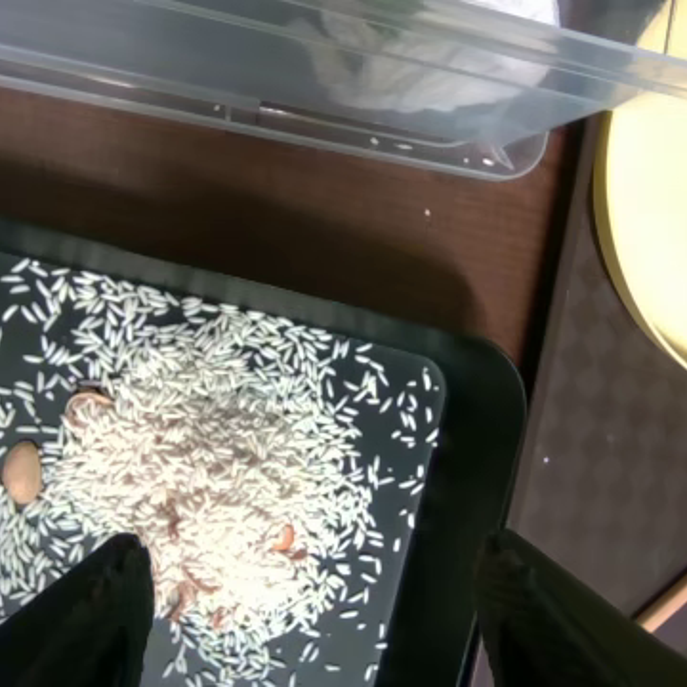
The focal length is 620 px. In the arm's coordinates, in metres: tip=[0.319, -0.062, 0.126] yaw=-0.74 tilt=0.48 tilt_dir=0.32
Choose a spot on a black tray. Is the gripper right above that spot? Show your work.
Black tray: at (464, 497)
Going straight down, the gripper lands at: (216, 424)
Gap right in the image: about 0.092 m
Gap up in the image: about -0.030 m
Image right, in the arm's axes = (cos(yaw), sin(yaw)) = (cos(-0.74), sin(-0.74)) = (0.738, -0.674)
Image up, in the arm's axes = (-sin(yaw), cos(yaw)) = (0.674, 0.738)
Move = gap right * image right + gap up * image up = 0.092 * (0.738, -0.674) + (-0.030) * (0.674, 0.738) = (0.048, -0.084) m
Target = tip + move = (0.319, -0.062) + (0.048, -0.084) = (0.367, -0.146) m
Distance to move = sqrt(0.048^2 + (-0.084)^2) = 0.097 m
Lined up (within 0.02 m)? 0.097 >= 0.02, so no
